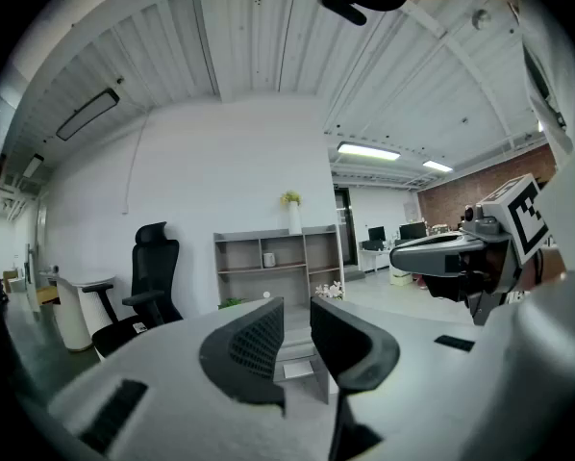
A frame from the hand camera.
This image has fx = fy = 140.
1. Please compare the spot at (407,164) and the spot at (228,334) and say which is nearer to the camera.
(A) the spot at (228,334)
(B) the spot at (407,164)
A
2. Please compare the spot at (382,236) and the spot at (331,221) and say which is nearer to the camera.
(A) the spot at (331,221)
(B) the spot at (382,236)
A
3. Please compare the spot at (256,227) and the spot at (322,320) and say which is nearer to the camera.
(A) the spot at (322,320)
(B) the spot at (256,227)
A
4. Straight-line distance, the spot at (331,221) to the spot at (407,164)?
(A) 567.5 inches
(B) 142.1 inches
(C) 284.0 inches
B
5. Checking: how far is the spot at (185,207) from my camera right now?
(A) 41.4 inches
(B) 94.0 inches
(C) 141.7 inches
(D) 62.4 inches
A
6. Judging from the image, how far is the spot at (228,334) from the spot at (322,320)?
(A) 4.8 inches
(B) 2.5 inches
B
